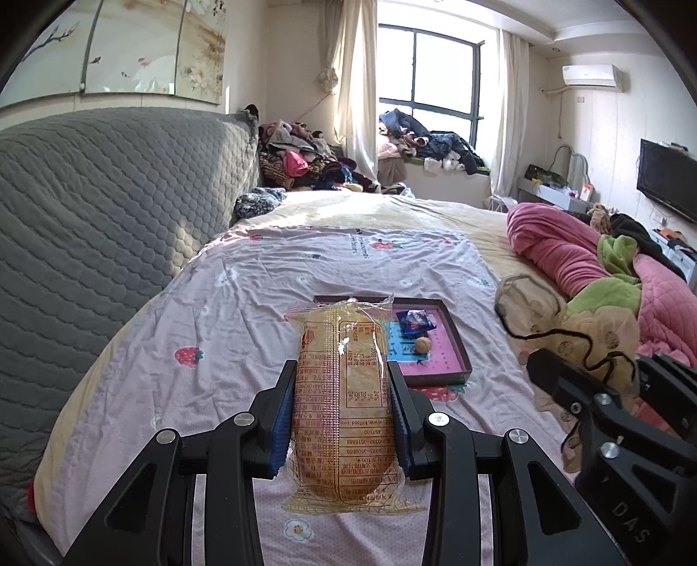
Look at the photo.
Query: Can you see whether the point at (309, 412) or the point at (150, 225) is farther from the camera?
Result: point at (150, 225)
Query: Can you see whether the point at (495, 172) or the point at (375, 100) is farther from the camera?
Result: point at (495, 172)
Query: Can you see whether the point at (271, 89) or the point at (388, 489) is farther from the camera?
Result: point at (271, 89)
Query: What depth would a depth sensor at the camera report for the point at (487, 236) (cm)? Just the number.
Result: 113.4
